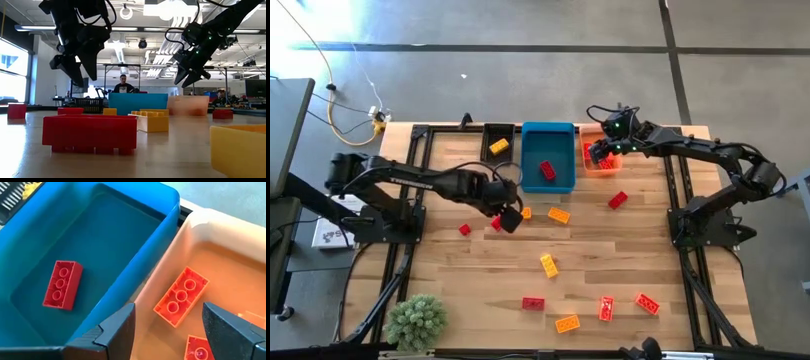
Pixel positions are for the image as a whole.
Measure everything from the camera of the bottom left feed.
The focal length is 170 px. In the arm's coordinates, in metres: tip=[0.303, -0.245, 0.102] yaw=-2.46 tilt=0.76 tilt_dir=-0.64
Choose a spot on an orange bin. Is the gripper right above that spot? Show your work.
Orange bin: at (258, 252)
Where the gripper would land: (183, 328)
Offset right in the picture ≈ 0.091 m
Offset up in the picture ≈ 0.078 m
Picture right, in the arm's axes = (cos(yaw), sin(yaw)) = (cos(-2.46), sin(-2.46)) = (-0.777, -0.630)
Picture up, in the arm's axes = (-sin(yaw), cos(yaw)) = (0.630, -0.777)
Move = offset right × picture right + offset up × picture up = 0.091 × (-0.777, -0.630) + 0.078 × (0.630, -0.777) = (-0.022, -0.118) m
New position = tip + move = (0.303, -0.245) + (-0.022, -0.118) = (0.281, -0.363) m
Length of the move = √((-0.022)² + (-0.118)²) = 0.120 m
Lined up (within 0.02 m)? 0.120 ≥ 0.02, so no
